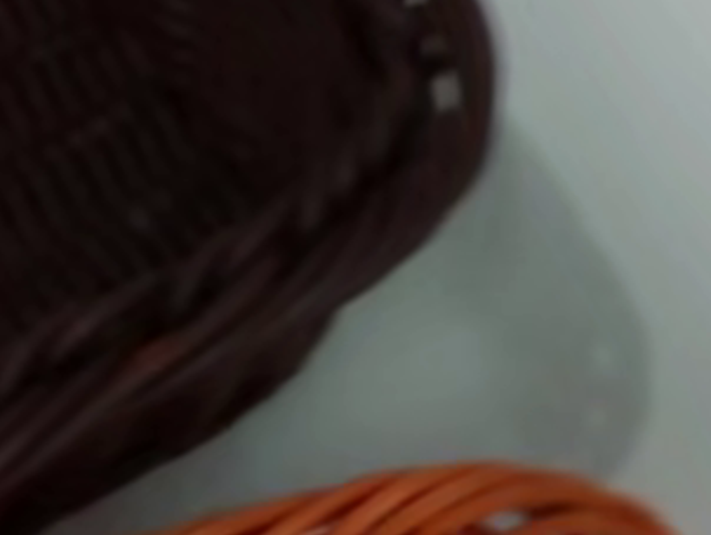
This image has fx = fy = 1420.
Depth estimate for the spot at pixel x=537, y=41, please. Roughly 31 centimetres.
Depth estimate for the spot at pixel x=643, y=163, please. Roughly 30 centimetres.
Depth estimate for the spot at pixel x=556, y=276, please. Roughly 28 centimetres.
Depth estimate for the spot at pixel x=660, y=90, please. Roughly 31 centimetres.
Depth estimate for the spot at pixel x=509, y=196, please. Roughly 29 centimetres.
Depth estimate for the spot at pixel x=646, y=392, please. Roughly 27 centimetres.
